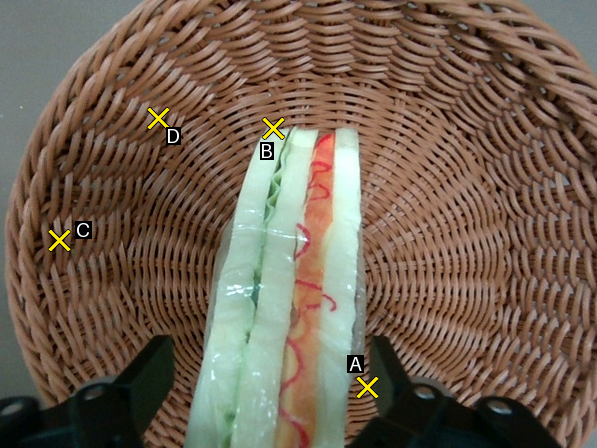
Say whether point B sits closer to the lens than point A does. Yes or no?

Yes.

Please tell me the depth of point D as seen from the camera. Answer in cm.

Point D sits about 17.9 cm away.

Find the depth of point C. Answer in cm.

Around 17.4 cm.

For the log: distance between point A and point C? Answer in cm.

It comes to 18.9 cm.

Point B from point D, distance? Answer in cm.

Close to 5.8 cm.

